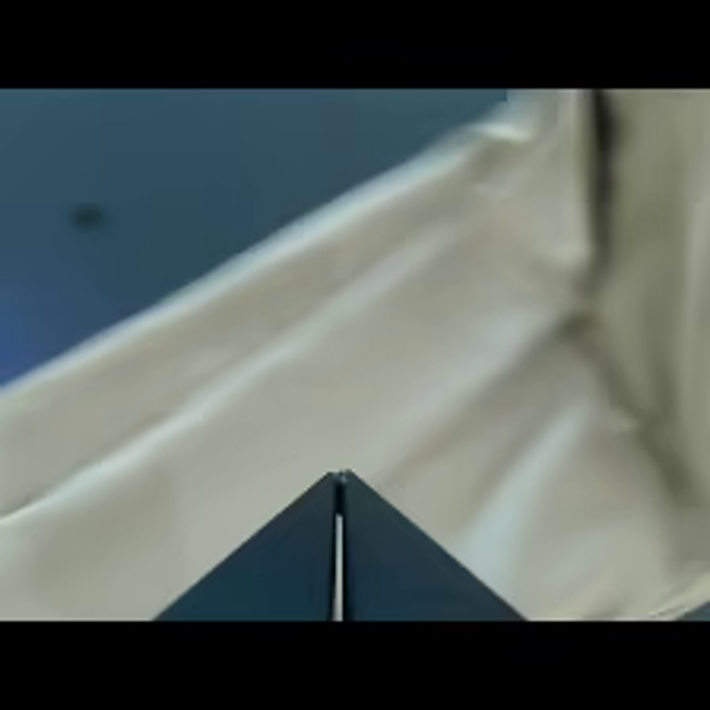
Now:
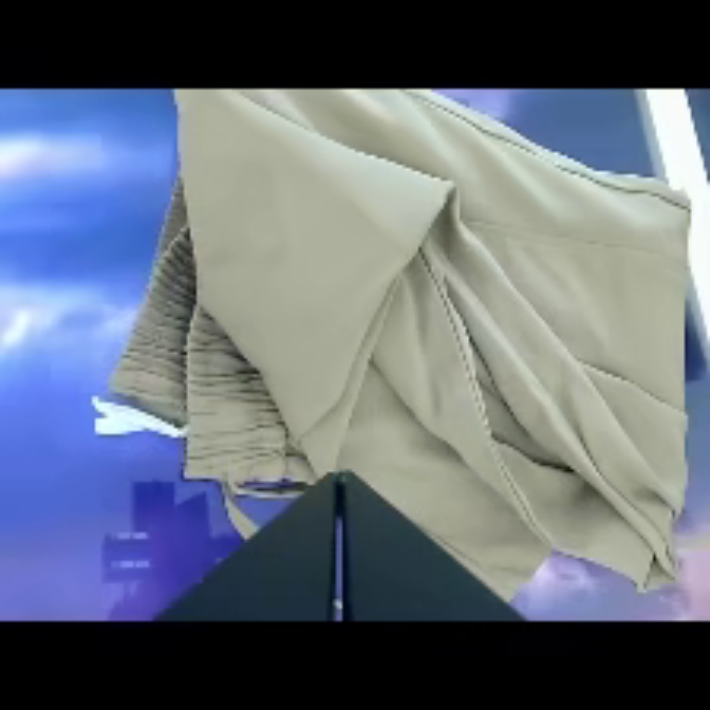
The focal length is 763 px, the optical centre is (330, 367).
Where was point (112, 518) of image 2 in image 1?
out of view
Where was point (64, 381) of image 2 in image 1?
out of view
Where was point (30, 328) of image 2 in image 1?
out of view
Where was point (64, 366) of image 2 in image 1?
out of view
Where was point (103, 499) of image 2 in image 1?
out of view
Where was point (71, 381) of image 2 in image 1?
out of view
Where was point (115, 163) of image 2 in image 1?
out of view
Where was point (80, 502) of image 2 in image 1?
out of view
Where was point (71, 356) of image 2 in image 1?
out of view
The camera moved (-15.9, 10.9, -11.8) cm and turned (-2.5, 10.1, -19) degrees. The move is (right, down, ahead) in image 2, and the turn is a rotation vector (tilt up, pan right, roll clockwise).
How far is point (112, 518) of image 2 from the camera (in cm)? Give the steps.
In image 1: out of view, so can't triangulate
Estimated depth ≈ 39.4 cm
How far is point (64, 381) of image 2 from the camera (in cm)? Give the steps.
In image 1: out of view, so can't triangulate
Estimated depth ≈ 40.4 cm
